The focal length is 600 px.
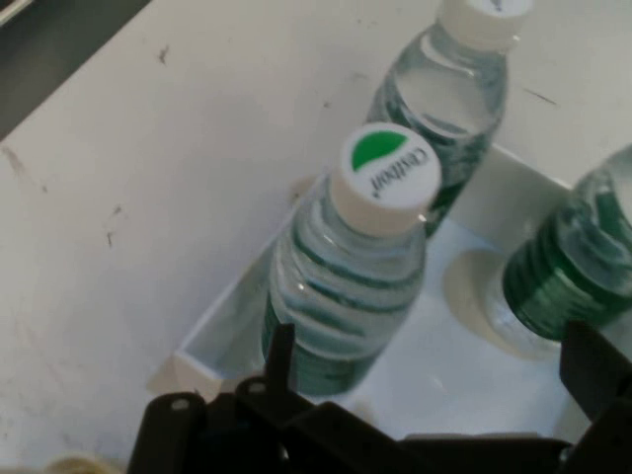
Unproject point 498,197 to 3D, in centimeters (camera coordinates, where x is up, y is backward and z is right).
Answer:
(2.4, -35.8, 10.8)

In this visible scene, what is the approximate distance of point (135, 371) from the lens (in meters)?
0.325

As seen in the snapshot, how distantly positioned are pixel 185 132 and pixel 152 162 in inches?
1.27

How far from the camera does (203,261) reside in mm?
362

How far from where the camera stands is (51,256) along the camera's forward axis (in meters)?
0.352

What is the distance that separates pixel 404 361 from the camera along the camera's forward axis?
0.345 meters

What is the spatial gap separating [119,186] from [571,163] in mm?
315

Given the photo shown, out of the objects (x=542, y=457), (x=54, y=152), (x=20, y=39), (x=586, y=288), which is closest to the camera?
(x=542, y=457)

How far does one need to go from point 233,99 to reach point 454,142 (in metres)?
0.206

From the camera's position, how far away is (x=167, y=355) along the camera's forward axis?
13.05 inches

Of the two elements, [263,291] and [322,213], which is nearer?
[322,213]

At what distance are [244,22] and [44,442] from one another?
32.7cm

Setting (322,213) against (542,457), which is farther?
(322,213)

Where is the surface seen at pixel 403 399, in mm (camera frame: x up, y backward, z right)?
(-91, -334, 48)

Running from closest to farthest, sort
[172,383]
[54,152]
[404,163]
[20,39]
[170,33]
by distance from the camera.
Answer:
[404,163]
[172,383]
[54,152]
[170,33]
[20,39]

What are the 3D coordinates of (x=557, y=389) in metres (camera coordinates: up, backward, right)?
(-0.089, -0.349, 0.139)

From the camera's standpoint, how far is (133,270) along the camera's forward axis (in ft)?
1.160

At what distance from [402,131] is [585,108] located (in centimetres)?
33.8

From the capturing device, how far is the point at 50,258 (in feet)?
1.152

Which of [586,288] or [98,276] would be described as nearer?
[586,288]

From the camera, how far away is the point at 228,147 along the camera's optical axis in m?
0.406

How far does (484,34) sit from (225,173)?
0.209 meters

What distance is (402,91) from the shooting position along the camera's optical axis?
267 mm
